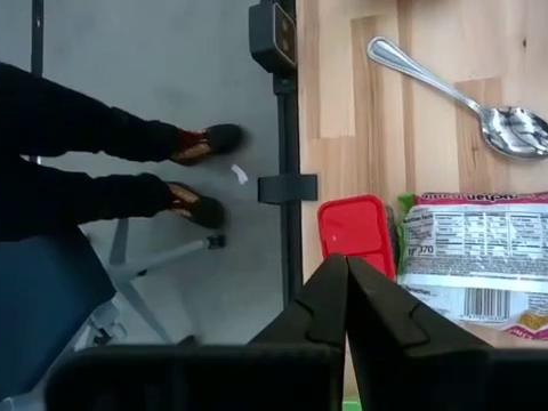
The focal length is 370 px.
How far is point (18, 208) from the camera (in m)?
0.734
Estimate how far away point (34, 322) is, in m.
0.849
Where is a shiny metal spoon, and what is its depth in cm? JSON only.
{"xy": [466, 97], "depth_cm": 30.7}
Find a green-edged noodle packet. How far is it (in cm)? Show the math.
Pixel: (484, 263)
Edges: (487, 195), (487, 325)
Span in the image = 325 - 195 = 130 px
Physical span ≈ 9.5 cm
Depth = focal length * physical span / span in the image = 370 * 9.5 / 130 = 27.0 cm
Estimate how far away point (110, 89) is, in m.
1.523
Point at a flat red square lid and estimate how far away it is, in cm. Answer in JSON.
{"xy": [354, 233], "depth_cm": 25.3}
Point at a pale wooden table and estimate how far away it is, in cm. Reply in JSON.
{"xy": [339, 114], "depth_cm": 34.6}
